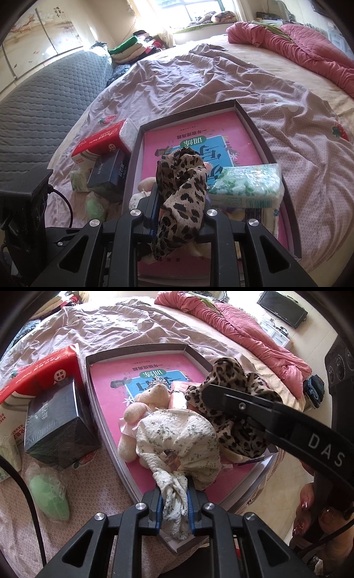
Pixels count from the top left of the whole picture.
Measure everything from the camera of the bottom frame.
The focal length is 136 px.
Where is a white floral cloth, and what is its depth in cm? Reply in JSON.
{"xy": [179, 443], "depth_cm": 10.0}
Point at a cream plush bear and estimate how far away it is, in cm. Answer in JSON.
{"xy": [144, 408], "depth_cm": 13.7}
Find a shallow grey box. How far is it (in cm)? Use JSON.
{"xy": [141, 349], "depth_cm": 21.3}
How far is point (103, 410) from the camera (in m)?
0.16
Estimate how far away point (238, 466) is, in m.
0.18
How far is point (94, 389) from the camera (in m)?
0.17
